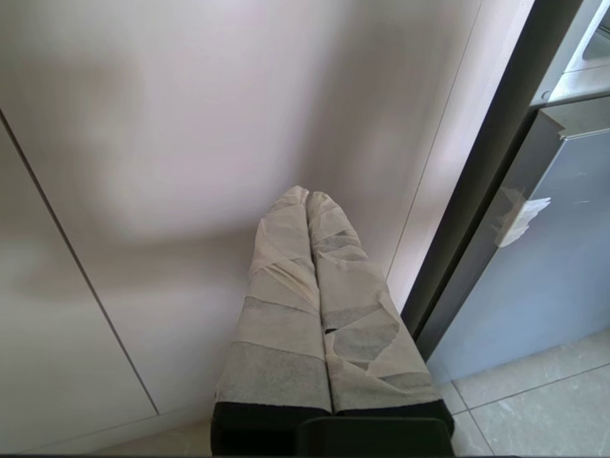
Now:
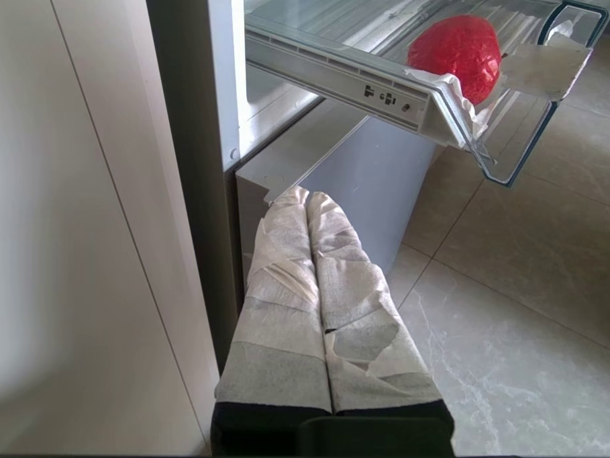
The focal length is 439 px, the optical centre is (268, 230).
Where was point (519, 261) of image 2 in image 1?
hidden
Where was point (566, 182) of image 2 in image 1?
out of view
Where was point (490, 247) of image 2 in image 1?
hidden
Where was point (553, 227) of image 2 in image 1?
out of view
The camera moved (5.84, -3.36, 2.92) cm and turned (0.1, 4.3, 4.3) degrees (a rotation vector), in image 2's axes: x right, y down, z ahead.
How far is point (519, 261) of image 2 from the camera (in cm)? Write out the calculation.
Match in image 1: hidden, so can't triangulate
Depth ~ 135.2 cm
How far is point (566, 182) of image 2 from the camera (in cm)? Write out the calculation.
Match in image 1: out of view, so can't triangulate
Depth ~ 157.6 cm
